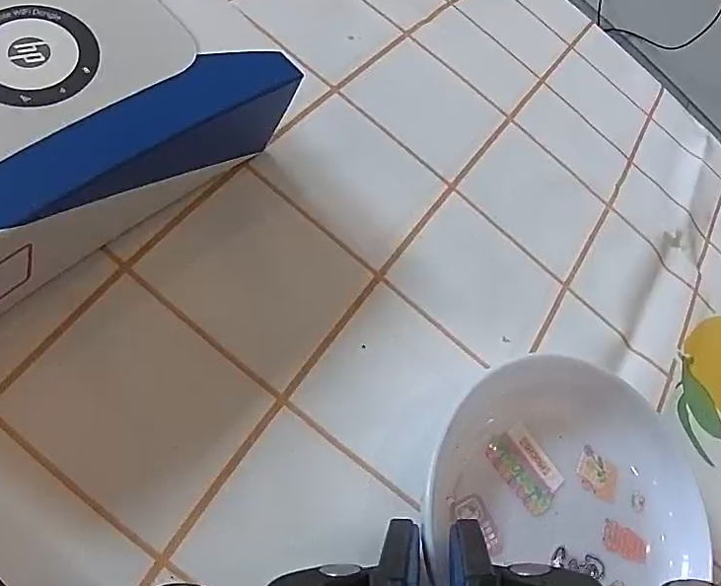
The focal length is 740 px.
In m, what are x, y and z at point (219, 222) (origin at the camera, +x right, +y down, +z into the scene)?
(-0.036, -0.018, 0.185)

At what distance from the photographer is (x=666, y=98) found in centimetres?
33.9

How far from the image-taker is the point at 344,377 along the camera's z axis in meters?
0.179

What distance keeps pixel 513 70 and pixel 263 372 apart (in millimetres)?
173

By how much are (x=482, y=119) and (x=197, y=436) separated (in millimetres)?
156

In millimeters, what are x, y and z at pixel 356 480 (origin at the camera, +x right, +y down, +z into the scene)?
(-1, 43, 166)

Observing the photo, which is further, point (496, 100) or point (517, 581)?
point (496, 100)

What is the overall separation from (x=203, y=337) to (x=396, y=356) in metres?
0.051

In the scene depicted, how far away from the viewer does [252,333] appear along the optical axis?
0.569 feet

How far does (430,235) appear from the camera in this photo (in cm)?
21.5

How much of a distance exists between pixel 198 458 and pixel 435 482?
0.175 feet

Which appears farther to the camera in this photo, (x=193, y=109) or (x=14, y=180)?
(x=193, y=109)

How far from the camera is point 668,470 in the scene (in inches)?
7.43

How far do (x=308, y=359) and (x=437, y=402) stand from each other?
3.6 cm

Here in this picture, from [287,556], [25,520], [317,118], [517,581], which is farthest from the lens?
[317,118]

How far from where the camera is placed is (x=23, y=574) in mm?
124

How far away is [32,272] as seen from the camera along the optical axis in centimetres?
14.5

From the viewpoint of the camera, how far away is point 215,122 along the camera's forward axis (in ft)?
0.539

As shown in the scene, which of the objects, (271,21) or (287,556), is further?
(271,21)

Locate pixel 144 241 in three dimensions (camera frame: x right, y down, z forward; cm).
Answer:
(-5.2, -1.3, 17.3)

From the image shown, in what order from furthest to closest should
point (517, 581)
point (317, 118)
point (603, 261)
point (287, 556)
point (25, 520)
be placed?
point (603, 261) → point (317, 118) → point (287, 556) → point (25, 520) → point (517, 581)

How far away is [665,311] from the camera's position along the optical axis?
0.249 m
